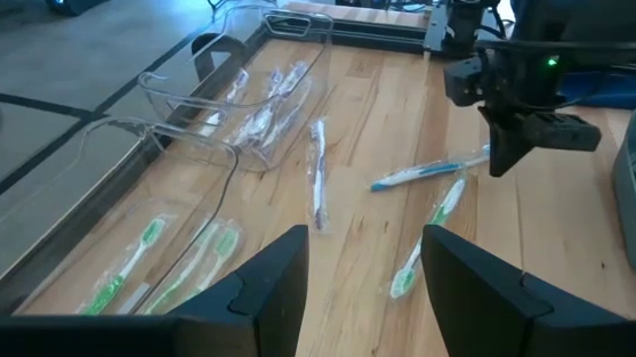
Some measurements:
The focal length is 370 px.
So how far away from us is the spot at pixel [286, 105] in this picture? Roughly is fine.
about 54 cm

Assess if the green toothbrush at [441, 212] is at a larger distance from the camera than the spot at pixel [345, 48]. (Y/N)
N

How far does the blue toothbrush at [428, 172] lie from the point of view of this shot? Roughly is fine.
about 45 cm

